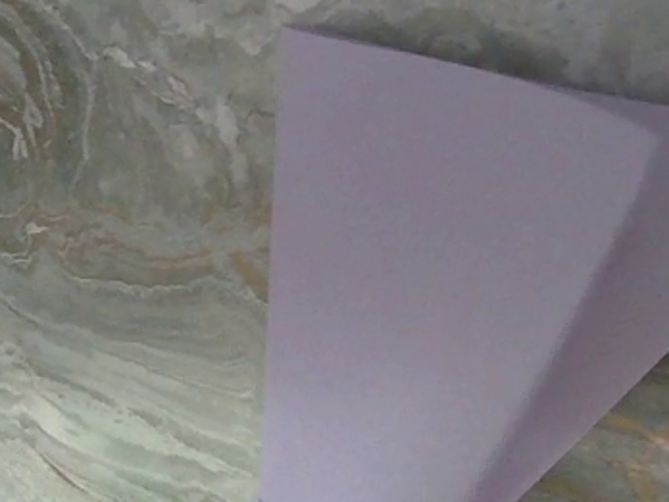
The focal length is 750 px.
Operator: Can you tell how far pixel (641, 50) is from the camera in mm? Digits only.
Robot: 97
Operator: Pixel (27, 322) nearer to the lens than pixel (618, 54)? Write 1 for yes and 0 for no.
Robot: 0
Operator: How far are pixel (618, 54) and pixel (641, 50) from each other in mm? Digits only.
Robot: 3
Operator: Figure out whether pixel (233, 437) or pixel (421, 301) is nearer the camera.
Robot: pixel (421, 301)
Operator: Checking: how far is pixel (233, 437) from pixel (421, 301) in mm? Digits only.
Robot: 71
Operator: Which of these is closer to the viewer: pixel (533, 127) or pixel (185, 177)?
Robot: pixel (533, 127)
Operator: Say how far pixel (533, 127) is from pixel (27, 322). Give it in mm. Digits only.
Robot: 172
